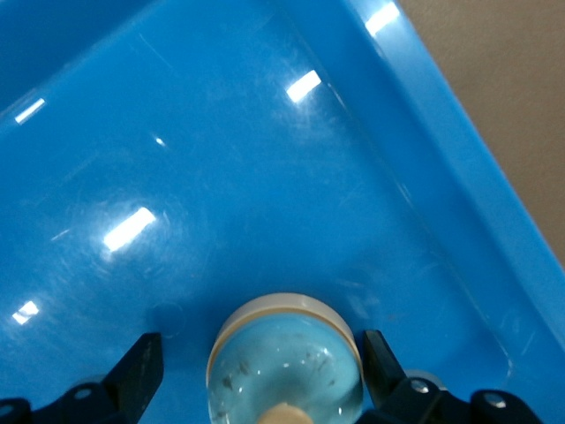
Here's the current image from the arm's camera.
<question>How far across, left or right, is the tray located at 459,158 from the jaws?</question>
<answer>Roughly 6.8 cm to the right for the tray located at 459,158.</answer>
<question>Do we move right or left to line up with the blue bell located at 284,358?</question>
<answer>I'm going with right.</answer>
